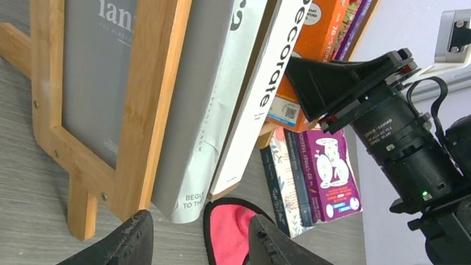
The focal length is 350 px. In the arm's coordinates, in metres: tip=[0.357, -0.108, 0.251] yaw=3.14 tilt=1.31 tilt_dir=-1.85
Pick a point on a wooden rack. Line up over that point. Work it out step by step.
Wooden rack: pixel (120, 185)
Where the gripper would land: (15, 255)
Error right in the picture ~ 0.032 m
Error up in the picture ~ 0.046 m
Picture right, in the arm's axes = (cos(yaw), sin(yaw)) = (cos(3.14), sin(3.14)) = (-1.000, 0.002)
Picture up, in the arm's axes = (-sin(yaw), cos(yaw)) = (-0.002, -1.000)
Move = error right * picture right + error up * picture up = 0.032 * (-1.000, 0.002) + 0.046 * (-0.002, -1.000) = (-0.032, -0.046) m
Target = tip + move = (0.357, -0.108) + (-0.032, -0.046) = (0.325, -0.154) m
Length of the move = sqrt((-0.032)**2 + (-0.046)**2) = 0.056 m
Lined up before the move (within 0.02 m)? 0.056 >= 0.02, so no
